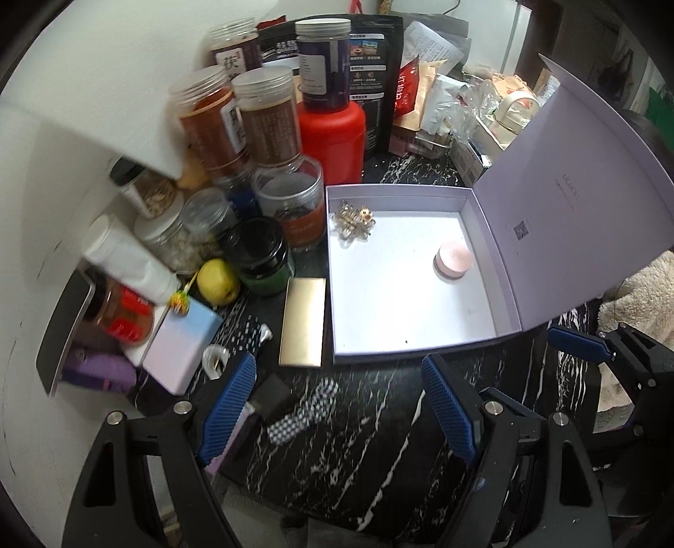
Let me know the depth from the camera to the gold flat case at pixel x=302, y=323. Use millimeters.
274
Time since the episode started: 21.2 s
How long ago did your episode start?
The episode started 21.2 s ago.
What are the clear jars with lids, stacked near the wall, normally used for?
Storing food or ingredients
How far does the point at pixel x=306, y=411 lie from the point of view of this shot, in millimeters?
240
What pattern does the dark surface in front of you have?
It is black with white marble-like veins running across it.
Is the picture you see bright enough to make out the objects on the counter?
Yes, bright enough
